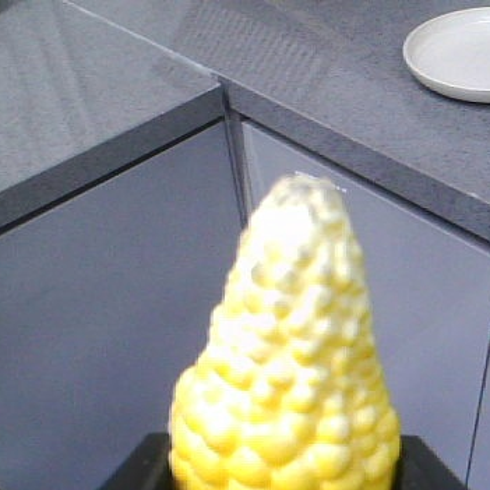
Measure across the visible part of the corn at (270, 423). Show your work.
Real size ≈ 3.6 cm
Opposite edges: (171, 421), (398, 427)
Size in pixels = √((398 - 171)² + (427 - 421)²) = 227 px
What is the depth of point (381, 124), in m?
0.724
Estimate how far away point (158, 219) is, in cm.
88.7
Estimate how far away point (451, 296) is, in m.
0.739
